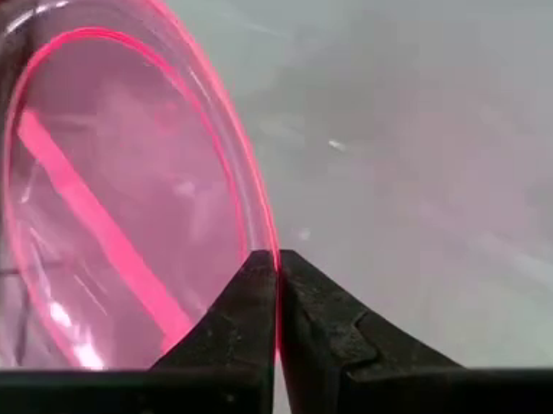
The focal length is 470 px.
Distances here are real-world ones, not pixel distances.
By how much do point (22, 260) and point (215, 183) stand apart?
0.297 feet

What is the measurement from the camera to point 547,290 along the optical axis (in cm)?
17.7

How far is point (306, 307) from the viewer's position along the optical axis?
0.256 ft

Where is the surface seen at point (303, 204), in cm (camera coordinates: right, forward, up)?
(1.3, 24.2, 0.2)

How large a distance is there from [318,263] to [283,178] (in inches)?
1.88

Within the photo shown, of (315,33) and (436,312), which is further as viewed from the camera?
(315,33)

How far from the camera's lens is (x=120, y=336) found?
153 mm

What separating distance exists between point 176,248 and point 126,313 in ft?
0.103

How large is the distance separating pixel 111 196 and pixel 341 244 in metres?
0.118

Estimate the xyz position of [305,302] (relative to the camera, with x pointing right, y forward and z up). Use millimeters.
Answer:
(5, 80, -16)

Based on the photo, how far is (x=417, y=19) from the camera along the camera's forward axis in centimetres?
19.6

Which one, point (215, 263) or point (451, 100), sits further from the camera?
point (451, 100)

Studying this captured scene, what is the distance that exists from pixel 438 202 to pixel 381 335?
143 millimetres

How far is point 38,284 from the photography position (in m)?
0.167

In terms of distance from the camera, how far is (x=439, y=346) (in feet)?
0.668

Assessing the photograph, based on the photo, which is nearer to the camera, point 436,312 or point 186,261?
point 186,261

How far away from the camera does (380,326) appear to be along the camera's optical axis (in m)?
0.070

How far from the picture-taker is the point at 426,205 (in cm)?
20.2

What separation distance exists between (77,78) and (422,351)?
135 mm

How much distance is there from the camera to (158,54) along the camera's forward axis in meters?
0.133

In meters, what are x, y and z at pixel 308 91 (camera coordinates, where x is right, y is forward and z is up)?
(0.015, 0.234, 0.058)

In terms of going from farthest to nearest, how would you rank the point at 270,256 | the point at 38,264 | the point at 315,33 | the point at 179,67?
the point at 315,33, the point at 38,264, the point at 179,67, the point at 270,256

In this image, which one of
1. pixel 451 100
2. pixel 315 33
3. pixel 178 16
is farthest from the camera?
pixel 178 16
